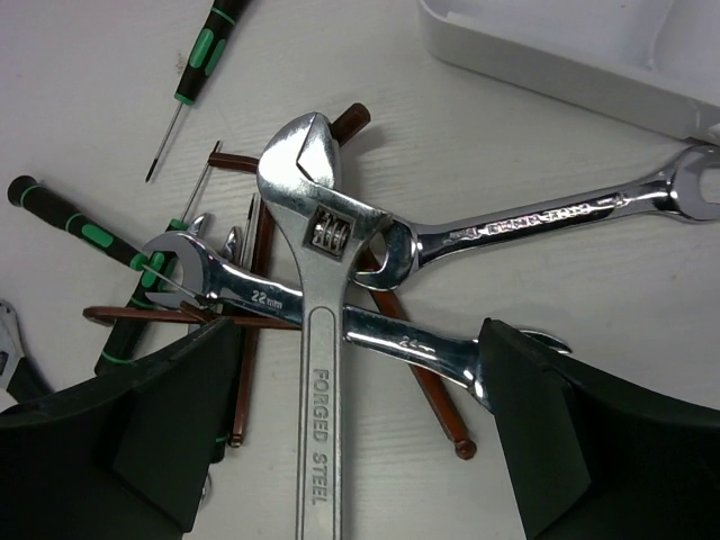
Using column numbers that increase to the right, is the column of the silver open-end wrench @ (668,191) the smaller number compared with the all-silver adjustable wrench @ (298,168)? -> No.
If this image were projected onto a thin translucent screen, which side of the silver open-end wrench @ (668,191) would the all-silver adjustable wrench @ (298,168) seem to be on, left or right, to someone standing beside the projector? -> Left.
